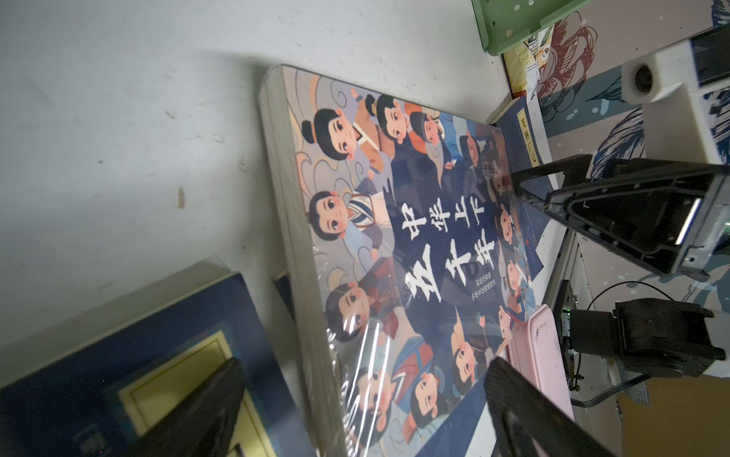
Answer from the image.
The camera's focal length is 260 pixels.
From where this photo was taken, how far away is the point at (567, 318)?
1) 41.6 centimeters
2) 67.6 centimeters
1
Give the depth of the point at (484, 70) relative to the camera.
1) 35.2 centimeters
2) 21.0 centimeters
1
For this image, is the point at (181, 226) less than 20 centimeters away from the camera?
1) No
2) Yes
2
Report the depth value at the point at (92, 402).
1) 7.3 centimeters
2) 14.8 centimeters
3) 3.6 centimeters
1
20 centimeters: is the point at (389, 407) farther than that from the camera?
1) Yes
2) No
2
